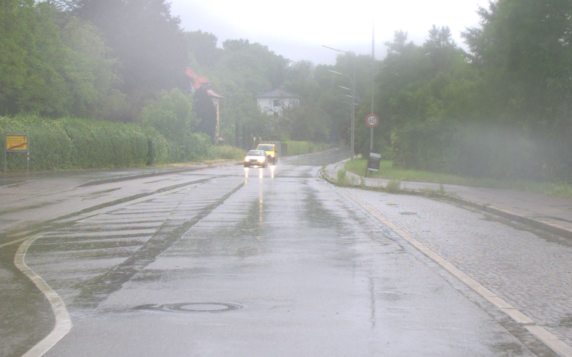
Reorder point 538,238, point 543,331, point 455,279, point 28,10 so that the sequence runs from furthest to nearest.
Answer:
point 28,10, point 538,238, point 455,279, point 543,331

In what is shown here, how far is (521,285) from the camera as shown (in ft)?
48.9

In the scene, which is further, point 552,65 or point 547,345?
point 552,65

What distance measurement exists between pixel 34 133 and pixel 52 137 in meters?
0.76

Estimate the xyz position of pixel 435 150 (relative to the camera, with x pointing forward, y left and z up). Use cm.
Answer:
(6725, -787, 147)

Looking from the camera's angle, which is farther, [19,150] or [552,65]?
[19,150]

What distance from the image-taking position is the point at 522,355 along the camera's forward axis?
9.68 meters

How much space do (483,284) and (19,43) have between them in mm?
52560

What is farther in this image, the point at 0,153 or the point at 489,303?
the point at 0,153

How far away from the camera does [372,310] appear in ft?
205

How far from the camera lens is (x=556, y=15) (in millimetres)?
45067

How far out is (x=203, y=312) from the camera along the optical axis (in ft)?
38.6

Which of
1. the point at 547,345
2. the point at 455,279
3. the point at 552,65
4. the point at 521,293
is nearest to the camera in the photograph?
the point at 547,345

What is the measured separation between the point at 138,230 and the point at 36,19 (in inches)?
1780

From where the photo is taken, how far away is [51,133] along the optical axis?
175ft

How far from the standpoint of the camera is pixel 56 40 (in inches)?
2724

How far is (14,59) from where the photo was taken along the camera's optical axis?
64336 millimetres

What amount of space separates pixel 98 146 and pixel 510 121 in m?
21.6

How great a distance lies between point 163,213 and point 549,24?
2041 cm

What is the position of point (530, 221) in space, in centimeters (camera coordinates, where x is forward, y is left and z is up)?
(2846, -545, -96)

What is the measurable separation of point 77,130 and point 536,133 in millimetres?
22453

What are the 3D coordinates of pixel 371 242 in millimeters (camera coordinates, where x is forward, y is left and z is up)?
(62726, -4185, -3106)

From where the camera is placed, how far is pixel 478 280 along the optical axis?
15.1 metres
